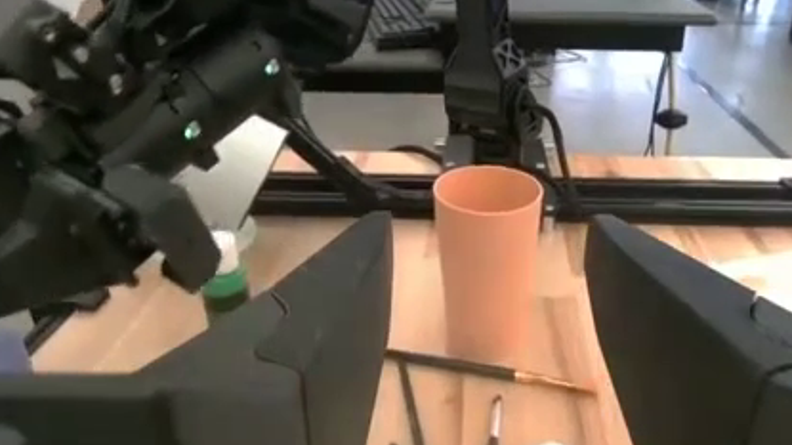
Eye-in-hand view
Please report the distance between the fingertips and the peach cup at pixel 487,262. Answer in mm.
318 millimeters
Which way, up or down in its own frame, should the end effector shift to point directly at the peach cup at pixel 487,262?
down
